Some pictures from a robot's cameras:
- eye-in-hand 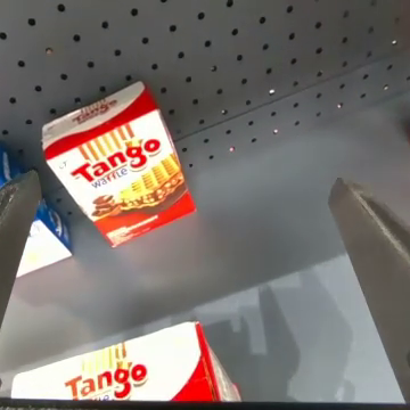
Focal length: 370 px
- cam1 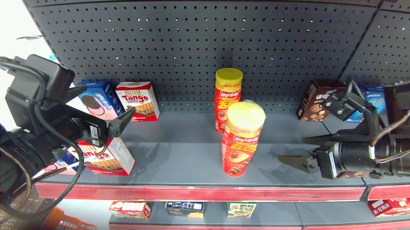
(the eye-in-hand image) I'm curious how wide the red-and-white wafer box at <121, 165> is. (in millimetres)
103 mm
